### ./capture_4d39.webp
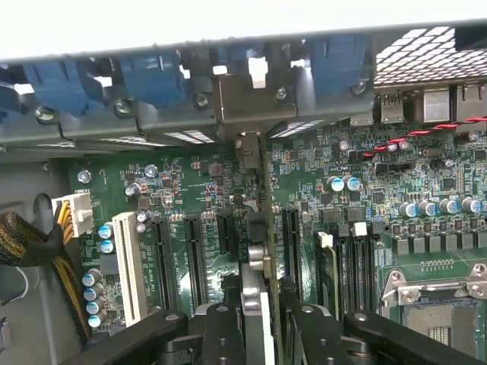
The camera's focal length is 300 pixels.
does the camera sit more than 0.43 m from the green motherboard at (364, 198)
no
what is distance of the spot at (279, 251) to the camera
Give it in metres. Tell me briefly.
The depth of the spot at (279, 251) is 0.191 m.
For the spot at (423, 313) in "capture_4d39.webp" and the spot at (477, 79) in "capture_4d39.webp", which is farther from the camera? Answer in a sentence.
Comparing how far the spot at (423, 313) in "capture_4d39.webp" and the spot at (477, 79) in "capture_4d39.webp" are from the camera, the farther is the spot at (423, 313) in "capture_4d39.webp".
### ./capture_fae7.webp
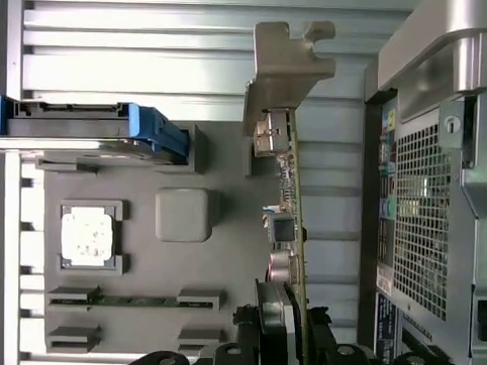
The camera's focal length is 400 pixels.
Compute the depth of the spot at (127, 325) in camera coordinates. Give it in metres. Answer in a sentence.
The camera is separated from the spot at (127, 325) by 0.352 m.
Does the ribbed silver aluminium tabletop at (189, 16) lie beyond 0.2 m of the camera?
yes
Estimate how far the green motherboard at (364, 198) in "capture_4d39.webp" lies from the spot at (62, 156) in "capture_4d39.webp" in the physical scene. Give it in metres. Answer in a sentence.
The 3D distance between the spot at (62, 156) in "capture_4d39.webp" and the green motherboard at (364, 198) in "capture_4d39.webp" comes to 0.179 m.
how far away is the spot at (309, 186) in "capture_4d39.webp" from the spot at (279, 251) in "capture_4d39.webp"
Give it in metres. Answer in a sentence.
Taking depth into account, the spot at (279, 251) in "capture_4d39.webp" and the spot at (309, 186) in "capture_4d39.webp" are 0.045 m apart.
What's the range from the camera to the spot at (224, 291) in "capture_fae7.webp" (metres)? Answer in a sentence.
Judging by eye, the spot at (224, 291) in "capture_fae7.webp" is 0.351 m from the camera.
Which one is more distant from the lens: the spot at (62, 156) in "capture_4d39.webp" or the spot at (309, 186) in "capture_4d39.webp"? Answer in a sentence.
Comparing how far the spot at (62, 156) in "capture_4d39.webp" and the spot at (309, 186) in "capture_4d39.webp" are from the camera, the farther is the spot at (309, 186) in "capture_4d39.webp".
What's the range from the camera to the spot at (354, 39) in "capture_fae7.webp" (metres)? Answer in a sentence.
The distance between the lens and the spot at (354, 39) in "capture_fae7.webp" is 0.356 m.
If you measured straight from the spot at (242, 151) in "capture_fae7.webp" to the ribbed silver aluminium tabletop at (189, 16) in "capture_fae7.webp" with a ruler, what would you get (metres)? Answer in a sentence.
The distance of the spot at (242, 151) in "capture_fae7.webp" from the ribbed silver aluminium tabletop at (189, 16) in "capture_fae7.webp" is about 0.131 m.
